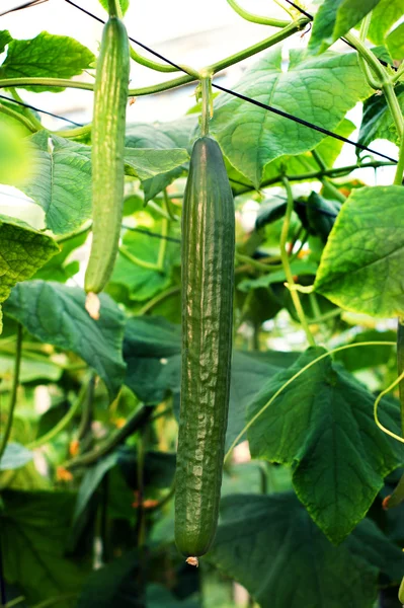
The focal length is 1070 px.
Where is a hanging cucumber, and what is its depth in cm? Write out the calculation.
Position in the image: (206, 347)
Opposite edges: (196, 562), (212, 140)
Apparent size = √((212 - 196)² + (562 - 140)²) = 422 px
Real size ≈ 35.7 cm
Depth = focal length × real size / apparent size = 1070 × 35.7 / 422 = 90.5 cm
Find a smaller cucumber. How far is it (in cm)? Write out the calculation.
Position in the image: (107, 152)
Opposite edges: (97, 292), (115, 16)
Apparent size = √((115 - 97)² + (292 - 16)²) = 277 px
Real size ≈ 20.6 cm
Depth = focal length × real size / apparent size = 1070 × 20.6 / 277 = 79.6 cm
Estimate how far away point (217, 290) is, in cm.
90.3
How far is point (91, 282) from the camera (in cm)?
76.7
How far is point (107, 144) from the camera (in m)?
0.801
